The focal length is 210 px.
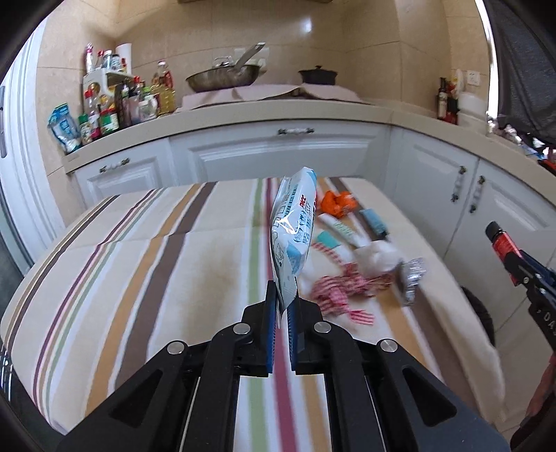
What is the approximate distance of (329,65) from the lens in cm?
95.0

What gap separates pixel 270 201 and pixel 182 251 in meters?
0.179

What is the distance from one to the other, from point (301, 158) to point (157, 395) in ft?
2.352

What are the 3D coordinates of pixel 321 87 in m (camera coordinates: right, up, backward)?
(0.165, 0.590, -0.705)

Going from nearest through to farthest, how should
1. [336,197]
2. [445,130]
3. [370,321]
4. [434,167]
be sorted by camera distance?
1. [370,321]
2. [336,197]
3. [445,130]
4. [434,167]

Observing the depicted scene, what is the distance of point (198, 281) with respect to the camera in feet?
0.730

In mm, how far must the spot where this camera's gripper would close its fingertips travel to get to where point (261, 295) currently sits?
84

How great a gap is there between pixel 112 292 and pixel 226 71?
0.764 meters

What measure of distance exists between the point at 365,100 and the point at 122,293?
4.096 ft

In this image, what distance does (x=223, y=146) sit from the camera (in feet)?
1.953

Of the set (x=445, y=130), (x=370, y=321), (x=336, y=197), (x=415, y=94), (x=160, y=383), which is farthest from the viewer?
(x=415, y=94)

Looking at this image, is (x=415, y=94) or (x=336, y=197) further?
(x=415, y=94)

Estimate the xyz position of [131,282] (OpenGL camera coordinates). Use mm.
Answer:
(-188, -62, -216)

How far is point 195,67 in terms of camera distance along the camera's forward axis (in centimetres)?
79.8

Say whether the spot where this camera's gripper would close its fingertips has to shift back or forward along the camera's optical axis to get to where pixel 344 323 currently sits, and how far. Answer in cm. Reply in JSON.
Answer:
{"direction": "forward", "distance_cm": 4.4}

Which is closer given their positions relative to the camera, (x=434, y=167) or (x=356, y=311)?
(x=356, y=311)

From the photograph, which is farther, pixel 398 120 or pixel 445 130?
pixel 398 120

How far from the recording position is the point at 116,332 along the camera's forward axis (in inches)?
6.12

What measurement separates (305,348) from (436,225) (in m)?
0.754

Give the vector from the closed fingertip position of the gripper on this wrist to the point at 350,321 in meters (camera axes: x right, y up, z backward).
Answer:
(0.063, -0.045, -0.046)

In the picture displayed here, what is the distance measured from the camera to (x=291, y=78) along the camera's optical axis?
0.958 metres

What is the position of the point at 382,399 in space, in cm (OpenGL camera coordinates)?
(3.3, -5.3, -4.7)

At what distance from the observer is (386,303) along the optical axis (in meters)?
0.188

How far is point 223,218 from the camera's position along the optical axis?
33.5cm

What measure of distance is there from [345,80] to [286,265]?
137.7cm

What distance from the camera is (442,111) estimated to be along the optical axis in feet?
2.134

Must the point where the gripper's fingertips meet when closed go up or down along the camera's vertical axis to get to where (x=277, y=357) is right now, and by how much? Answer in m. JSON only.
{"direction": "down", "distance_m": 0.065}
